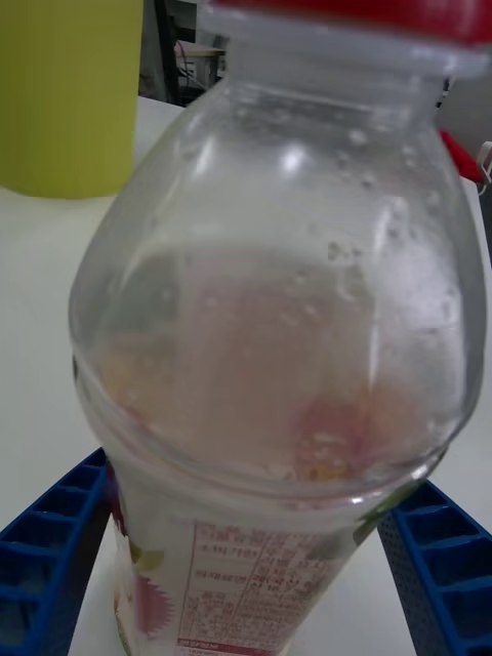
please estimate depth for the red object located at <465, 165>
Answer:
219.0 centimetres
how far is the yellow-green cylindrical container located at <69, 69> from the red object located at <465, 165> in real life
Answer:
238.2 centimetres
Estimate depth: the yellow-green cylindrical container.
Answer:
36.1 centimetres
